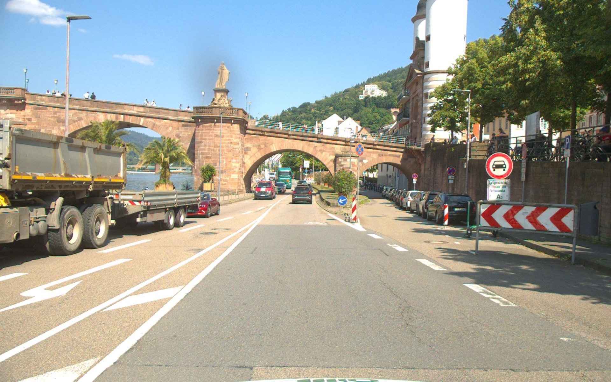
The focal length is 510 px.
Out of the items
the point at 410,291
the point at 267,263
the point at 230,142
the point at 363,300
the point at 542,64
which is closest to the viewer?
the point at 363,300

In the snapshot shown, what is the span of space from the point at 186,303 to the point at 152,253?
5.64 m

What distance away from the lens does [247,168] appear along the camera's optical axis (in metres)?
65.2

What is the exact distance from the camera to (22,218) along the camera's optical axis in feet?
32.6

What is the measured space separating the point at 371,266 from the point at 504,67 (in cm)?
1331

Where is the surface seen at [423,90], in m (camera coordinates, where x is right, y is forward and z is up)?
(13.98, 63.76, 11.46)

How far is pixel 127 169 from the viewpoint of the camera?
47.4 ft

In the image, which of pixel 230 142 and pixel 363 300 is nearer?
pixel 363 300

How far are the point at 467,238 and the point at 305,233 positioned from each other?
5273 mm

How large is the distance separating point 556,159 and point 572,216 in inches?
349

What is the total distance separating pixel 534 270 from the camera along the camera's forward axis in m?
10.0

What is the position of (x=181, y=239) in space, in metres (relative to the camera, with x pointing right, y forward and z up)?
(-3.83, 15.26, -1.45)

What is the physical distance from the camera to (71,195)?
12459 millimetres

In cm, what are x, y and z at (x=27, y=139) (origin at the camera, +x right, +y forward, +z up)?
(-543, 987, 88)

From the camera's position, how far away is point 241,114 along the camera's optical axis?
6062cm

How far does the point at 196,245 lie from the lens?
13.8 m

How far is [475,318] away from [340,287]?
7.57 feet

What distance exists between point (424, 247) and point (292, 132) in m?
51.9

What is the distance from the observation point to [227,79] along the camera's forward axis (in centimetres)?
6224

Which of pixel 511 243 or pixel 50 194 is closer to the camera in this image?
pixel 50 194

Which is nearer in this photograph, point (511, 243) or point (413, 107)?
point (511, 243)

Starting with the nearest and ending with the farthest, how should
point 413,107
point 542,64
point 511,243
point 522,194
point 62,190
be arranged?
point 62,190, point 511,243, point 542,64, point 522,194, point 413,107

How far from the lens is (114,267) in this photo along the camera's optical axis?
9904 mm
